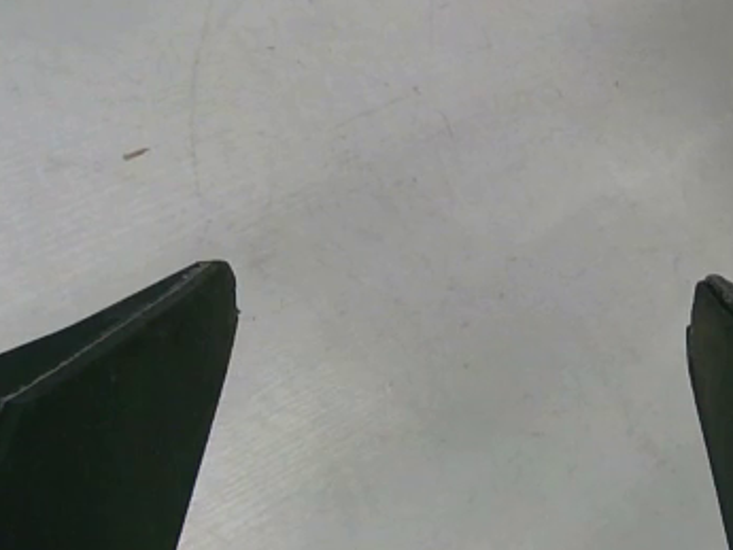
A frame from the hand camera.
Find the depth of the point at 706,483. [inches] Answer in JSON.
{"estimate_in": 15.3}
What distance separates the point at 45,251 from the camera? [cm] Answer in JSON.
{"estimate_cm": 41.0}
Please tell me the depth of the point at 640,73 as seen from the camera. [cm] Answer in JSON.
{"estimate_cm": 45.9}
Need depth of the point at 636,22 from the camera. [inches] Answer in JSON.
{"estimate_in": 18.5}
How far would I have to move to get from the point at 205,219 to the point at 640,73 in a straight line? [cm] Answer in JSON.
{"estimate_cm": 25.4}
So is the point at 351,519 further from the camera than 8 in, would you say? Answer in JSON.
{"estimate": true}
